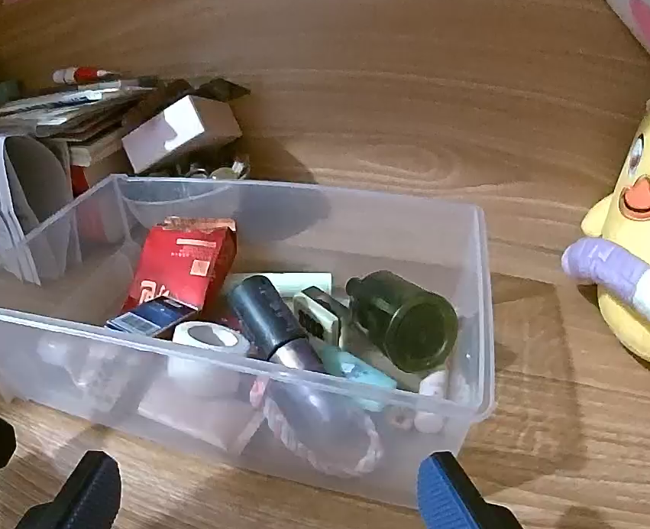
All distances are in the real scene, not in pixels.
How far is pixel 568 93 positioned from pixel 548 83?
17 millimetres

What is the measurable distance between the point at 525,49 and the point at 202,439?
0.338 meters

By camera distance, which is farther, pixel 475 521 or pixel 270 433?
pixel 270 433

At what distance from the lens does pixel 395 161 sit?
385mm

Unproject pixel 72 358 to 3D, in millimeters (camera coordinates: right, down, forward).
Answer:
(-111, 39, 184)

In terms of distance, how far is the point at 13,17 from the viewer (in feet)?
1.270

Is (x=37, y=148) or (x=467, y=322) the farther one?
(x=37, y=148)

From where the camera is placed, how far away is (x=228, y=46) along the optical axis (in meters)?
0.369

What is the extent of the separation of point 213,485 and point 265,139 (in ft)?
0.979

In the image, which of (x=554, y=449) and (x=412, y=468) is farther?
(x=554, y=449)

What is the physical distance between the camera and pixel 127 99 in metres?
0.340

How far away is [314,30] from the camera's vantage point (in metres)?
0.346

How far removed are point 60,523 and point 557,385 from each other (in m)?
0.261

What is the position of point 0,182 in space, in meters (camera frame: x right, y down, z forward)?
(-0.239, -0.072, 0.292)

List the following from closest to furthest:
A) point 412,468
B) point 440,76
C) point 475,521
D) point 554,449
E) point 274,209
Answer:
1. point 475,521
2. point 412,468
3. point 554,449
4. point 274,209
5. point 440,76

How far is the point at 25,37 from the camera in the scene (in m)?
0.398

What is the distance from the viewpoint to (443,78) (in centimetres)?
33.9

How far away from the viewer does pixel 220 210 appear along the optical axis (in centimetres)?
31.2

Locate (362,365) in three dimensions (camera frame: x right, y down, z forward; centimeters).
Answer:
(1.9, 5.1, 23.6)

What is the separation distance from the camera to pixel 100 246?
31.1cm

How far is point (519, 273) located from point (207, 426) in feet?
0.880

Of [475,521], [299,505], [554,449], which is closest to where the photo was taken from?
[475,521]

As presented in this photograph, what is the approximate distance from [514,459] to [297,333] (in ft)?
0.414
